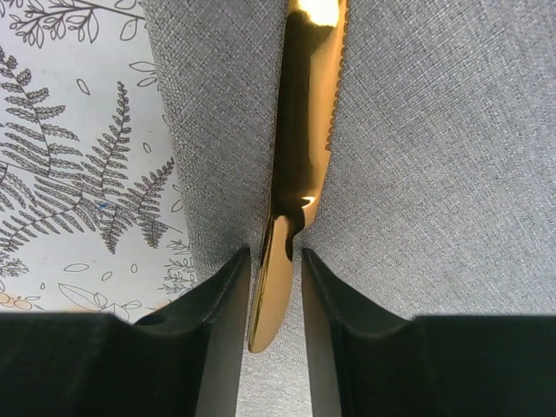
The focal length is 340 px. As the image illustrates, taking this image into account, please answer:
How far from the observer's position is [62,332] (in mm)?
33

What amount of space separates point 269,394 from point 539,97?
240 millimetres

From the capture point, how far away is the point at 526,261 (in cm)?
16.0

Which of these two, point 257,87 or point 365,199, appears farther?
point 365,199

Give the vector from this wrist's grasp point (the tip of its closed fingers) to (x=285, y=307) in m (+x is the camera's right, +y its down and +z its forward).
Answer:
(0.005, 0.028, 0.020)

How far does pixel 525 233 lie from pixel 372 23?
0.384 ft

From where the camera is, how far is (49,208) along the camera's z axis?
0.436 feet

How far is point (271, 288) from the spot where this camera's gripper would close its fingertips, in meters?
0.018

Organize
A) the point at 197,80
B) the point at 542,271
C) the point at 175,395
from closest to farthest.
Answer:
the point at 175,395
the point at 197,80
the point at 542,271

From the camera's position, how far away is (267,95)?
0.103 m

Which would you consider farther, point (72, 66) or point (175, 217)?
point (175, 217)

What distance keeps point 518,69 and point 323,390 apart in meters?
0.107

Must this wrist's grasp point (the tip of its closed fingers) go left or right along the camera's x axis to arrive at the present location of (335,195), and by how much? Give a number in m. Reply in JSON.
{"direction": "right", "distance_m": 0.023}

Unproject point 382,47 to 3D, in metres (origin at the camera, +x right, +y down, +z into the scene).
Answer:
(0.030, -0.047, 0.096)

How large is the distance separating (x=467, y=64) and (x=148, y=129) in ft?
0.333

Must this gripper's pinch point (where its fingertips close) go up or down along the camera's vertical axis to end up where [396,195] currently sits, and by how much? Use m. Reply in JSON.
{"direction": "up", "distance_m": 0.026}

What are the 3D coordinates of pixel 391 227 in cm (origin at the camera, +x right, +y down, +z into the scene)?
(4.7, 0.6, 14.2)

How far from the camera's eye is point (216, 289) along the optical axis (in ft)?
0.314

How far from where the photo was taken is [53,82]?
102 mm

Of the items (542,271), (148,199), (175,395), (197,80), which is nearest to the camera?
(175,395)

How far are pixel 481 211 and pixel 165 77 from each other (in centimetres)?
12.9

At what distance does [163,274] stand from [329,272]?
0.282ft

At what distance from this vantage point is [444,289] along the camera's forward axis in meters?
0.172

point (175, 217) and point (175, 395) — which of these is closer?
point (175, 395)

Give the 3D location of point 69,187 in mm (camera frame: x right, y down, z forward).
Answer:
(-79, -9, 127)

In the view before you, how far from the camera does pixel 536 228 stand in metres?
0.146

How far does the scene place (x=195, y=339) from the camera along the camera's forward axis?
2.10 inches
